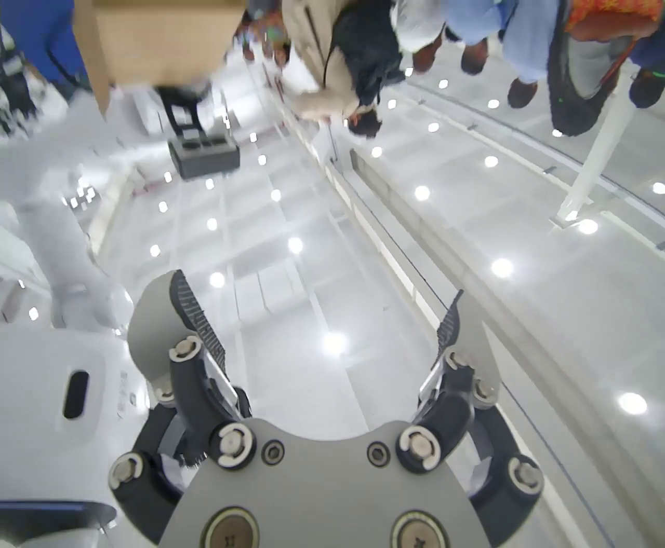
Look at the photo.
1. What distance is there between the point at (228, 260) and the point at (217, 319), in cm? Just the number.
157.2
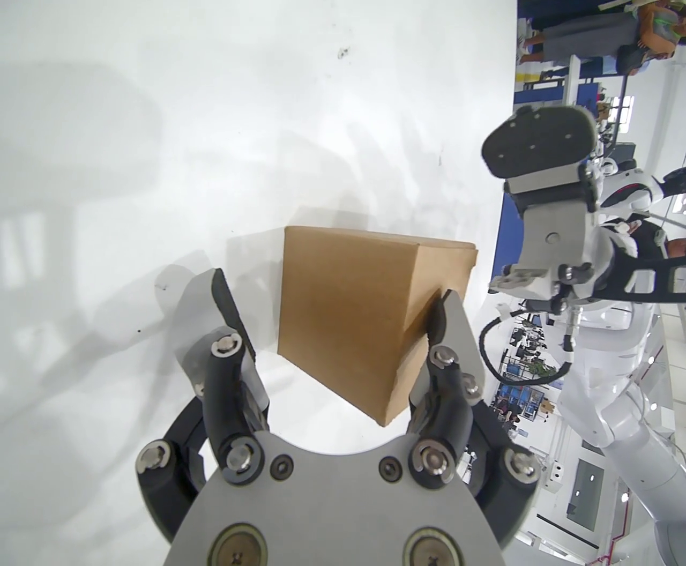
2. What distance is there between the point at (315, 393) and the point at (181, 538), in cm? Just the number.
16.4
